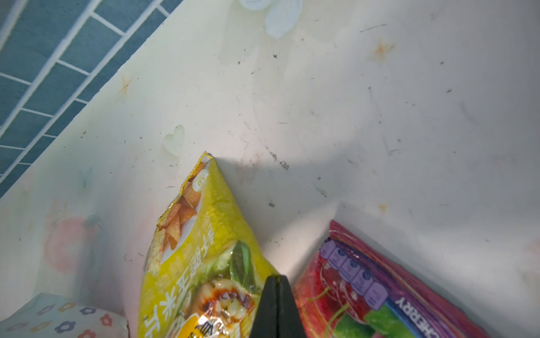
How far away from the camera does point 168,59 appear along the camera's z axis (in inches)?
9.15

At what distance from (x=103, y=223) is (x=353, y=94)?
33.4cm

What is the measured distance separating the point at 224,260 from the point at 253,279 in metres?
0.020

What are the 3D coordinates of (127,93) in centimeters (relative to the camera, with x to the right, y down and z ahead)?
(-20.4, -10.8, 26.2)

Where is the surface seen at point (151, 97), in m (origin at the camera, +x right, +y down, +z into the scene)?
(-0.156, -0.094, 0.239)

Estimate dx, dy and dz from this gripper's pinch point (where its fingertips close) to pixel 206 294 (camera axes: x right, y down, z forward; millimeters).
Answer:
(-38, 13, 16)

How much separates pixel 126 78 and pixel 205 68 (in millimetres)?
149

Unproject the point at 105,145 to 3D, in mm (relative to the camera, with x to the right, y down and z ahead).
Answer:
(-244, -43, 273)

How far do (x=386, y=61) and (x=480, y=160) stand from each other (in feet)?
0.266

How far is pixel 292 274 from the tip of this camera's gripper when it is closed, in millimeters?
56

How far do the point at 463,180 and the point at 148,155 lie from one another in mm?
292

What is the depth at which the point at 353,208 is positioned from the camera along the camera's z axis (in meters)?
0.132

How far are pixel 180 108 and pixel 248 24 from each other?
0.361ft

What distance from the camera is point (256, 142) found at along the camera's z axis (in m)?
0.169

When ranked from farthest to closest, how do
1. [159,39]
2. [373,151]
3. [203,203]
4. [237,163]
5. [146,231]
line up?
[159,39] → [146,231] → [237,163] → [203,203] → [373,151]

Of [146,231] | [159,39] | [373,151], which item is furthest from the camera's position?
[159,39]

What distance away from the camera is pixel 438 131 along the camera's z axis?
0.117 metres

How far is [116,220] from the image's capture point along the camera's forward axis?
0.807 ft

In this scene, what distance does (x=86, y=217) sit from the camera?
277 millimetres

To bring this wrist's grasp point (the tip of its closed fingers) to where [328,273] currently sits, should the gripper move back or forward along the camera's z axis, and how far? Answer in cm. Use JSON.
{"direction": "forward", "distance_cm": 1.9}

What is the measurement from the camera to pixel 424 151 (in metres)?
0.119

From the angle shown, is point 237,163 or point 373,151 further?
point 237,163

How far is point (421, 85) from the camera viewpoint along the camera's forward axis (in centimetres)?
12.3

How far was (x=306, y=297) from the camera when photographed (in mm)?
115

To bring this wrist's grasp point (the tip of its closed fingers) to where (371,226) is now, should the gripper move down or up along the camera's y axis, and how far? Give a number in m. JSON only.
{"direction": "up", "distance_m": 0.020}

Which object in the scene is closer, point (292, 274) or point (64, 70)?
point (292, 274)
